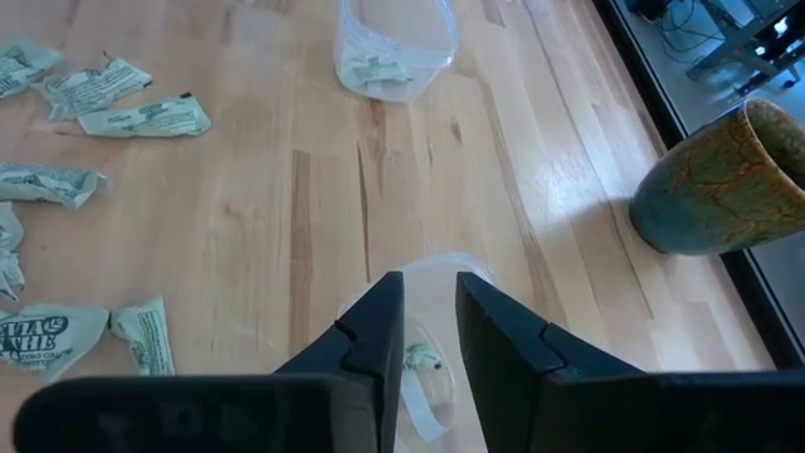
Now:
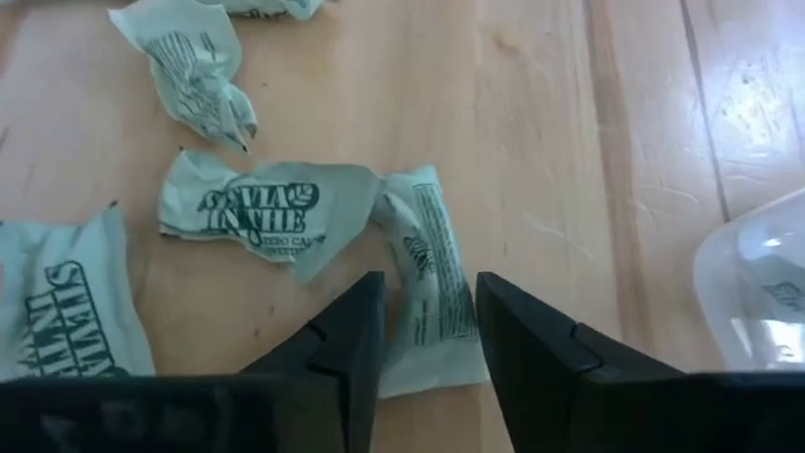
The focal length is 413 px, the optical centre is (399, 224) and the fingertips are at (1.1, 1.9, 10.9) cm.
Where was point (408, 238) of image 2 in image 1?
[133, 348]
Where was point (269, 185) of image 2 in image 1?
[30, 320]
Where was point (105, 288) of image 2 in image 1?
out of view
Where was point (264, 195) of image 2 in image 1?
[25, 327]
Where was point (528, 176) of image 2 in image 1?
[235, 296]
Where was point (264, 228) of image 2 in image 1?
[23, 349]
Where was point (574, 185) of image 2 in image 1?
[268, 299]
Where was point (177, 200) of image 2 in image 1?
out of view
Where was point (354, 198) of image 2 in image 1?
[92, 325]
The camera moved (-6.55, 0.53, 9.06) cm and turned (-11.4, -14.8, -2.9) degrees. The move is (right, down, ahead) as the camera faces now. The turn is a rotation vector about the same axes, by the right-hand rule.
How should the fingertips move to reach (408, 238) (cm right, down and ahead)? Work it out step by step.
Same point in image 1: (133, 348)
Lens distortion: small
With the camera's turn undone = (133, 348) rotated by (11.4, 14.8, 2.9) degrees = (268, 244)
Shift in x = 268 - 408 = -140 px
Pixels from centre = 268 - 399 = -131 px
Depth = (focal length * move right - pixels from centre * move ahead) / shift = (413 * (-6.55) - (-131) * 9.06) / (-140) = (-2705.15 - (-1186.86)) / (-140) = -1518.29 / (-140) = 10.8 cm
Right of the camera = (x - centre x) * depth / focal length = (408 - 399) * 10.8 / 413 = 0.2 cm
Down from the camera = (y - centre y) * depth / focal length = (238 - 224) * 10.8 / 413 = 0.4 cm
Offset = (right, down, depth) - fingertips = (0.2, 0.4, 10.8) - (1.1, 1.9, 10.9) = (-0.9, -1.5, -0.1) cm
Between the fingers? maybe
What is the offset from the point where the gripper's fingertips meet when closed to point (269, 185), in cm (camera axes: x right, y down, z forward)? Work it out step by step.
Same point in image 1: (30, 320)
Lens distortion: too large to triangulate
Estimated depth: about 9.9 cm
Right of the camera = (x - centre x) * depth / focal length = (269 - 399) * 9.9 / 413 = -3.1 cm
Down from the camera = (y - centre y) * depth / focal length = (185 - 224) * 9.9 / 413 = -0.9 cm
Offset = (right, down, depth) - fingertips = (-3.1, -0.9, 9.9) - (1.1, 1.9, 10.9) = (-4.2, -2.8, -1.0) cm
Between the fingers? no
